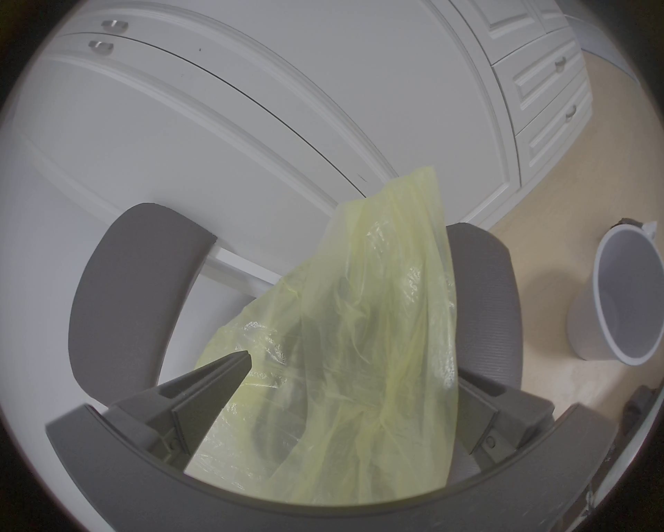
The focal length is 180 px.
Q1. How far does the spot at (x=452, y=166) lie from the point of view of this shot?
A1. 306 millimetres

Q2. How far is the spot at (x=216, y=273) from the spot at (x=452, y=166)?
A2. 585 millimetres

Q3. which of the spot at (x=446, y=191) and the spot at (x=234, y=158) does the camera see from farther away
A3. the spot at (x=446, y=191)

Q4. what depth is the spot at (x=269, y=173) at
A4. 276 millimetres

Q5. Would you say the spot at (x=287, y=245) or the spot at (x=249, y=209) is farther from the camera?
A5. the spot at (x=287, y=245)

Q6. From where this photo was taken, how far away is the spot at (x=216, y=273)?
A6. 385 millimetres

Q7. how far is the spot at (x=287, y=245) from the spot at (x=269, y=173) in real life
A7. 157 millimetres

